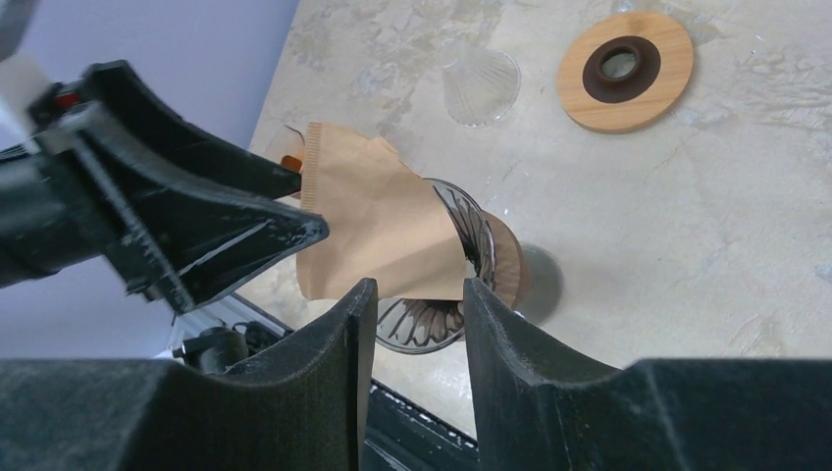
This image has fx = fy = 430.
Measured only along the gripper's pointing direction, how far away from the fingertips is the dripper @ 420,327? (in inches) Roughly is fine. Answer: Around 2 inches to go.
